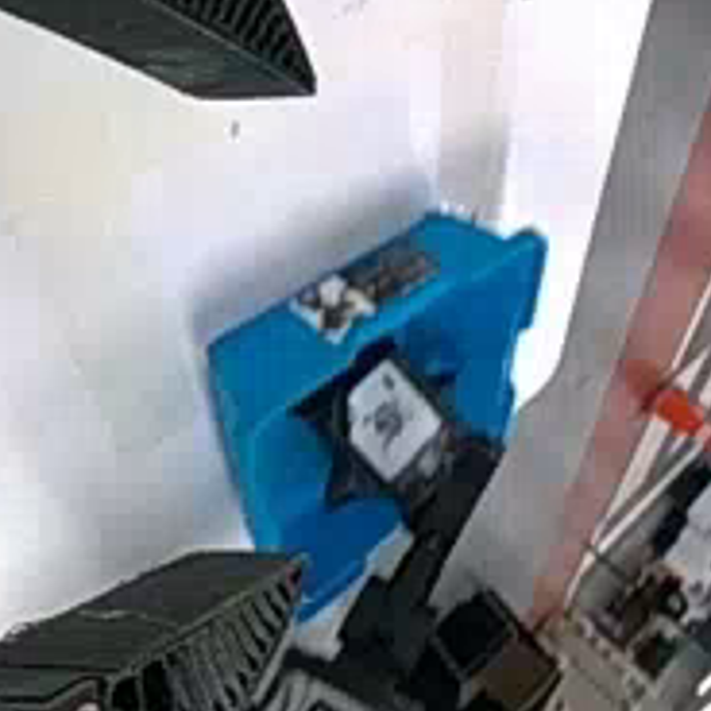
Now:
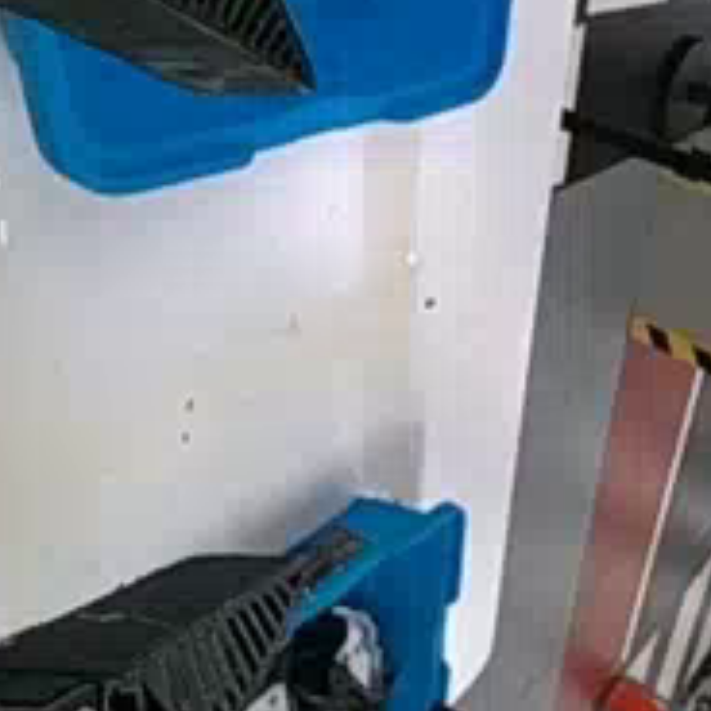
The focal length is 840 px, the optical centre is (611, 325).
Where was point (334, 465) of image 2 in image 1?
[405, 169]
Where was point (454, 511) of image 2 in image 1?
[535, 240]
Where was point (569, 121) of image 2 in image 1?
out of view
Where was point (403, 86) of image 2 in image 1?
out of view
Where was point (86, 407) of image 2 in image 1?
[113, 81]
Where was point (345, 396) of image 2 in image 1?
[422, 94]
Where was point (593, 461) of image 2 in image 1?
[671, 178]
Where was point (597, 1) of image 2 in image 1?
out of view
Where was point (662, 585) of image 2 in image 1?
out of view
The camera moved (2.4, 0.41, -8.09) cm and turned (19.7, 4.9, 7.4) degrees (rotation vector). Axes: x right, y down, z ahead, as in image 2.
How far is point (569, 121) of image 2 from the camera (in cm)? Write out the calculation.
Match in image 1: out of view, so can't triangulate
Estimated depth ≈ 190.7 cm
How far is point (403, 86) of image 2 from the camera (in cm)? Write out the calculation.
Match in image 1: out of view, so can't triangulate
Estimated depth ≈ 40.8 cm
